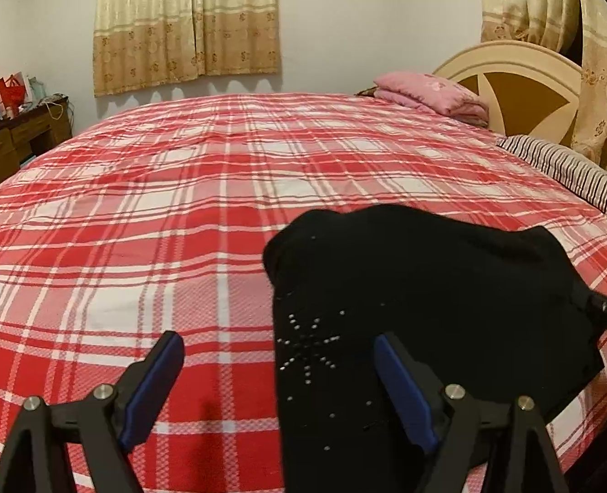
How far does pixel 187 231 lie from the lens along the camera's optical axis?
0.233 meters

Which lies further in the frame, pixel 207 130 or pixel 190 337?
pixel 207 130

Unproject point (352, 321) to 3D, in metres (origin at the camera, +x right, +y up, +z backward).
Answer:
(0.024, -0.036, -0.131)

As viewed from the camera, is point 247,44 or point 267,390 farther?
point 247,44

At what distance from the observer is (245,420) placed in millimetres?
117

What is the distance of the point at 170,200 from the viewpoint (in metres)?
0.280

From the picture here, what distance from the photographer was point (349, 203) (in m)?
0.298

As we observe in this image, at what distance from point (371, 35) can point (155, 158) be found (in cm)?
234.7

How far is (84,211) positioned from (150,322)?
21.2 cm

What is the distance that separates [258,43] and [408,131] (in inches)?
67.88

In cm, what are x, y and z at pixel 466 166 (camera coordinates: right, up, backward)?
(33.2, 16.4, -48.3)

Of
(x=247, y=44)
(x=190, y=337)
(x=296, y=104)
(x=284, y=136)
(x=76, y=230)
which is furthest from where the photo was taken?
(x=247, y=44)

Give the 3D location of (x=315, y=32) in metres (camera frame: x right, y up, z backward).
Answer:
(0.145, 1.718, -1.764)

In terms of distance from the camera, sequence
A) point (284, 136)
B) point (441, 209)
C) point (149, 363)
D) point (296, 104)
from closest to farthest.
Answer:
point (149, 363) < point (441, 209) < point (284, 136) < point (296, 104)

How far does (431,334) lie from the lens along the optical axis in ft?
0.429

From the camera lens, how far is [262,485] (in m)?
0.093

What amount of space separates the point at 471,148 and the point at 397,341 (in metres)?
0.746

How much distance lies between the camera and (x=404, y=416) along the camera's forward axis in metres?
0.075

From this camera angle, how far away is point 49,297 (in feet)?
0.485

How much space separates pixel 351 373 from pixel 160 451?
102 millimetres

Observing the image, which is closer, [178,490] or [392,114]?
[178,490]

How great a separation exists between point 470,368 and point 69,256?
0.316 meters

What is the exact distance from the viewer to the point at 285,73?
1.938 m
